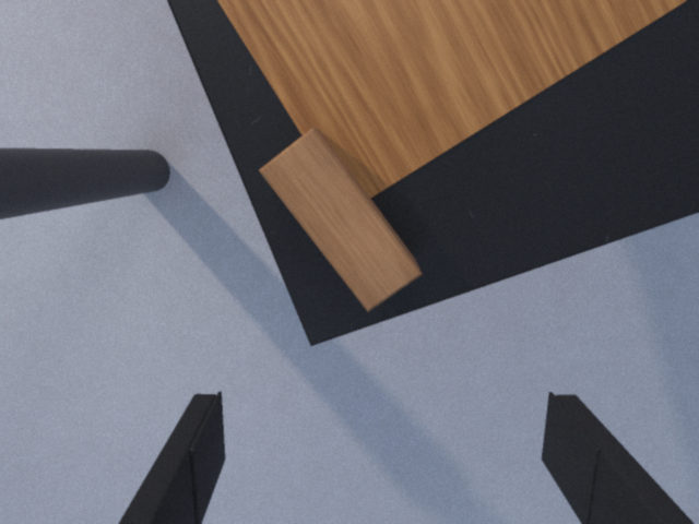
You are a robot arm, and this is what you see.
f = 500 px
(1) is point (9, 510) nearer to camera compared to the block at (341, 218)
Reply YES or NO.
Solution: NO
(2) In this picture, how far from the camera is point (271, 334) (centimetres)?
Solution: around 115.0 centimetres
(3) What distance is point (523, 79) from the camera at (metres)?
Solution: around 0.270 metres
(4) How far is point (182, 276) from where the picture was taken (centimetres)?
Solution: around 112.7 centimetres
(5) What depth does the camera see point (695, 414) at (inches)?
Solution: around 45.6 inches
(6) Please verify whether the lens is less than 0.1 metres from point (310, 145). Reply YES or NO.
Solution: NO
